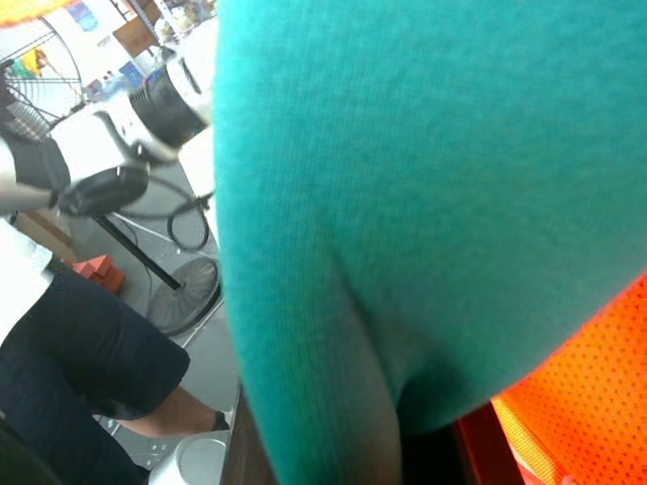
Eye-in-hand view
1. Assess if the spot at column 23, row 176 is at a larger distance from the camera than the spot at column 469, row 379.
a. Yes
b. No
a
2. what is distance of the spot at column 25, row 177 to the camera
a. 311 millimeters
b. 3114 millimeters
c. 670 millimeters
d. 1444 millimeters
a
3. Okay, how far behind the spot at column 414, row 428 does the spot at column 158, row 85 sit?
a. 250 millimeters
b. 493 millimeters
a
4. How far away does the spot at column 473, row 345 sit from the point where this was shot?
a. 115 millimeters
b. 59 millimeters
b
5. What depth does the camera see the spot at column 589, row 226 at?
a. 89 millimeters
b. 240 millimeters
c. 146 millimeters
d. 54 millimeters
d
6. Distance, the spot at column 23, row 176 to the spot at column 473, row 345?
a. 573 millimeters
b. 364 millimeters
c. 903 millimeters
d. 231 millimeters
b
